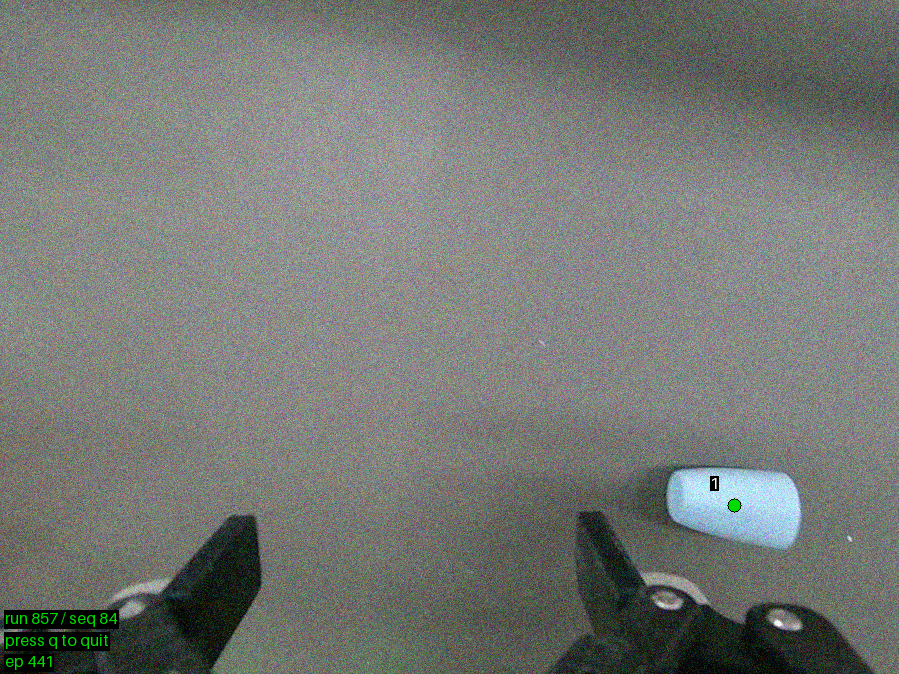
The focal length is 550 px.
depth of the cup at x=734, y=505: 526 mm
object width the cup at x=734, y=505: 72 mm
